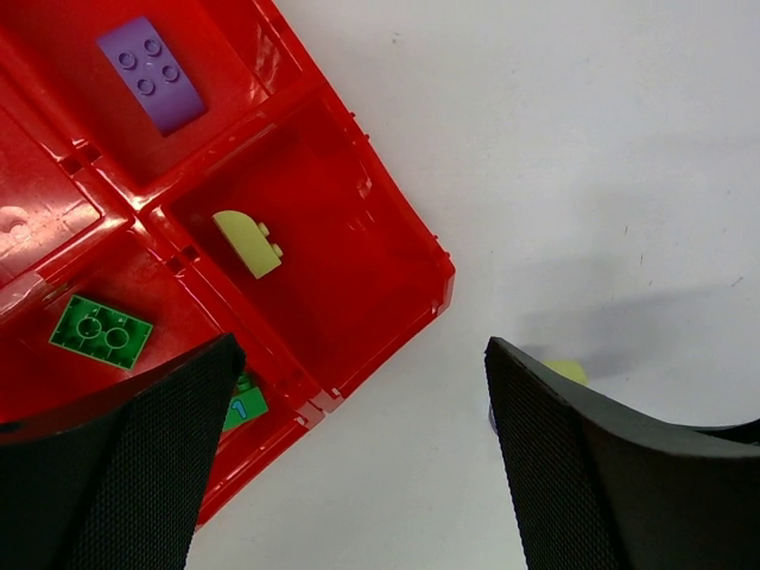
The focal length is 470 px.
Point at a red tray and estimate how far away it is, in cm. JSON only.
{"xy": [392, 321], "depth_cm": 33.4}
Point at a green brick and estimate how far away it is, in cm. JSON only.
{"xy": [101, 333], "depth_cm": 27.7}
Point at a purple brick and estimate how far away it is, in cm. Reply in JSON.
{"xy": [152, 74], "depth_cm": 26.6}
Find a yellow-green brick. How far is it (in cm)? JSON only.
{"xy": [249, 242], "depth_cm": 28.8}
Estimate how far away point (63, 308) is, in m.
0.271
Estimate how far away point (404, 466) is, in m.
0.388
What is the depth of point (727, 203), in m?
0.482
